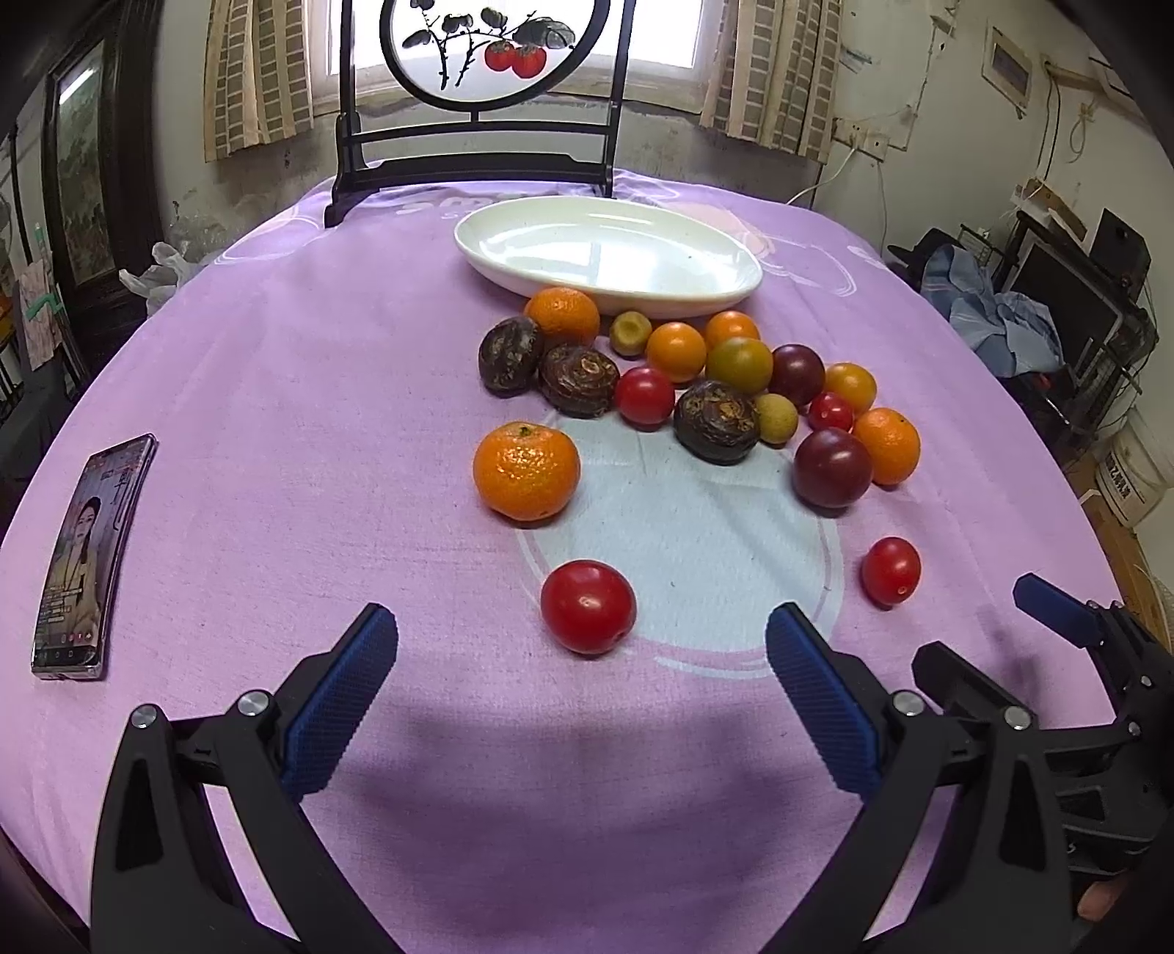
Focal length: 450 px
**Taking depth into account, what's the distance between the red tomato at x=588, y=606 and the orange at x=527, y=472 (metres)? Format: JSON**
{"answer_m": 0.057}

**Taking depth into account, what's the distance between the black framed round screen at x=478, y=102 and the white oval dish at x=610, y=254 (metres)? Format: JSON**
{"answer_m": 0.294}

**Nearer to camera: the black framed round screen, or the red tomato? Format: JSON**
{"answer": "red tomato"}

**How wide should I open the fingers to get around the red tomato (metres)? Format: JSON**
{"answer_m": 0.031}

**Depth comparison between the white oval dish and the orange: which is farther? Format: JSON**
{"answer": "white oval dish"}

